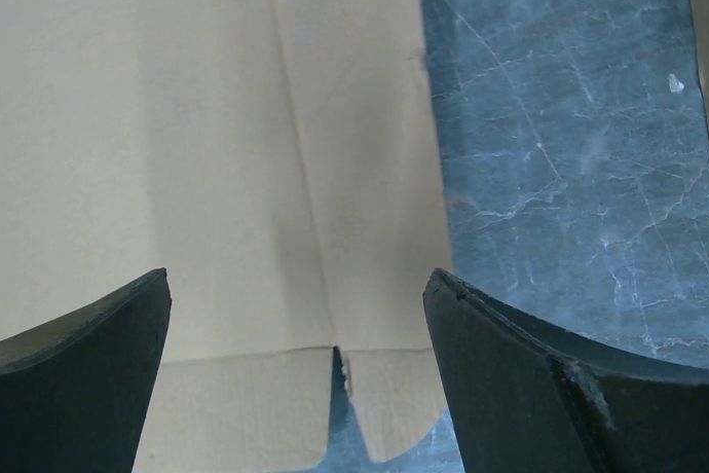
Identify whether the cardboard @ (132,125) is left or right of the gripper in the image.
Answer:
left
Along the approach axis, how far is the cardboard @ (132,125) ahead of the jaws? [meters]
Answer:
approximately 0.122 meters
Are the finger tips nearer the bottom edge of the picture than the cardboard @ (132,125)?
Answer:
yes
